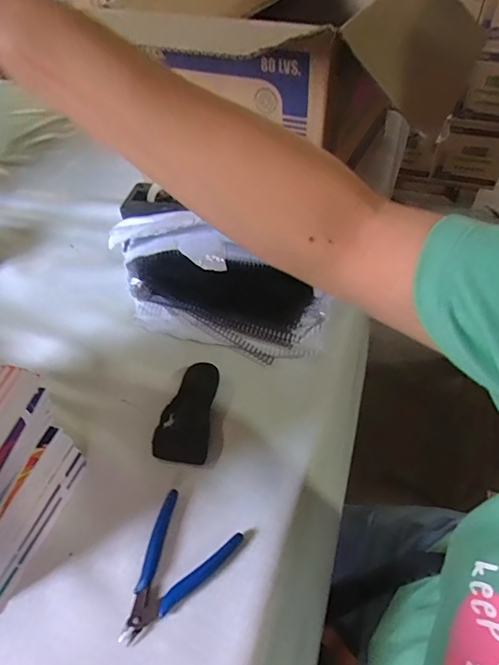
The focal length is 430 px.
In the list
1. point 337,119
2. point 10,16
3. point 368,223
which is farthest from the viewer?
point 337,119

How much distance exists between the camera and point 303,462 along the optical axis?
0.45 meters

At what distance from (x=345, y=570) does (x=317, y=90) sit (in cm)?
58.0

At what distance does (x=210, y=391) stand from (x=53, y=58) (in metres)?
0.36

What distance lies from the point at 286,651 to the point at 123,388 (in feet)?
1.04

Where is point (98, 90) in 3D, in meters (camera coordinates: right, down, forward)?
(-0.077, -0.124, 0.221)

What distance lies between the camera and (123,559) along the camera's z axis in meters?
0.40

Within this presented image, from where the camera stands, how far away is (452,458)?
3.685 ft

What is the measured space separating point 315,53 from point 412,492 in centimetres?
109.8

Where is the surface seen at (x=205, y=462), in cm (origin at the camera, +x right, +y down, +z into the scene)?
(-4.7, 13.9, 46.3)

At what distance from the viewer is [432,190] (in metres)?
2.15

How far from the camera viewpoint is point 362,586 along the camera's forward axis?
1.639 feet

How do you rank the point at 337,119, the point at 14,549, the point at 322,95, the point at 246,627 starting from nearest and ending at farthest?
1. the point at 246,627
2. the point at 14,549
3. the point at 322,95
4. the point at 337,119

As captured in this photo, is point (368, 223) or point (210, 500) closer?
point (368, 223)

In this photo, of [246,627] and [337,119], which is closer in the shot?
[246,627]

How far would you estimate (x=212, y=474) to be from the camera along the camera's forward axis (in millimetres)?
453

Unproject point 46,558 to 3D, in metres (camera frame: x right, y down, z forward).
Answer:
(-0.192, 0.214, 0.410)

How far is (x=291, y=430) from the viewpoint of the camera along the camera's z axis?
0.48 meters

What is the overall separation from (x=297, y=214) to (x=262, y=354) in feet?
1.02

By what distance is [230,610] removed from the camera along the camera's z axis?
0.37 meters

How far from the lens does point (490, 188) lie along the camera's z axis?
2085 mm

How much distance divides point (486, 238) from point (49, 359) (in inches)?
20.95

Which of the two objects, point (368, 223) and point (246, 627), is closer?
point (368, 223)
